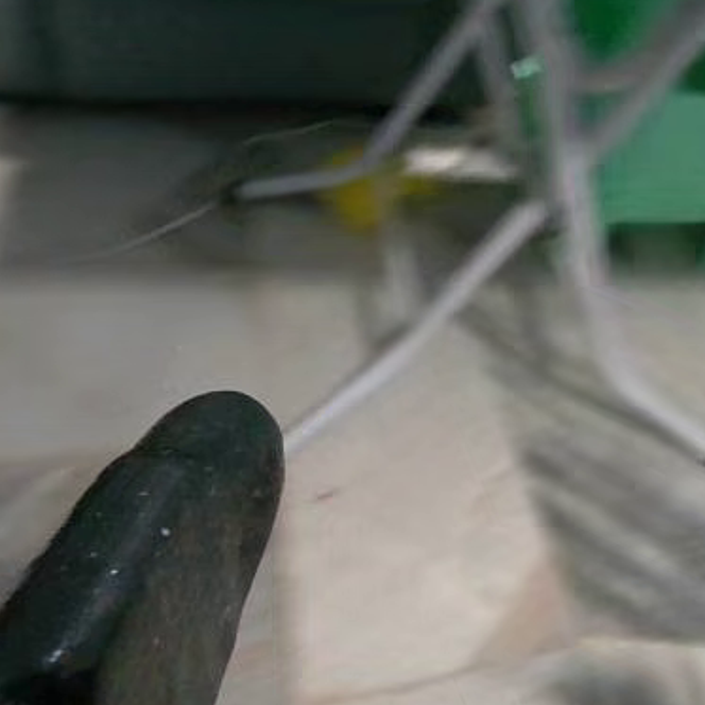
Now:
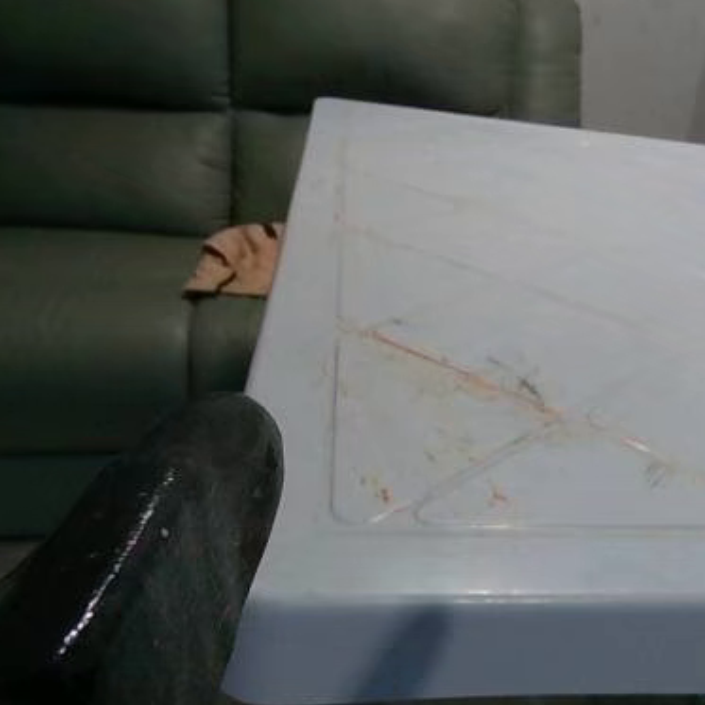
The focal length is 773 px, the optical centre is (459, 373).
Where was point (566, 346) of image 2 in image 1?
out of view
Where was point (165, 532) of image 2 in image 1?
on the gripper
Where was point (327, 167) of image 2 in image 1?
out of view
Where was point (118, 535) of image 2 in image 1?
on the gripper
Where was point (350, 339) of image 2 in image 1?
out of view
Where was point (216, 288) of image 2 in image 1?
out of view
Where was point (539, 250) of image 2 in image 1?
out of view
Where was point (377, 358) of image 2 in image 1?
out of view
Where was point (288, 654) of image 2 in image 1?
out of view
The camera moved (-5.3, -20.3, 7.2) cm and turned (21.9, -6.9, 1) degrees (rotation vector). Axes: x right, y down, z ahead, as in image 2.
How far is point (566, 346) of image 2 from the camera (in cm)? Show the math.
Match in image 1: out of view, so can't triangulate
Depth ≈ 37.0 cm
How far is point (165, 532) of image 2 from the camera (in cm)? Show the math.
Match in image 1: it moves with the camera, so can't triangulate
Depth ≈ 6.8 cm
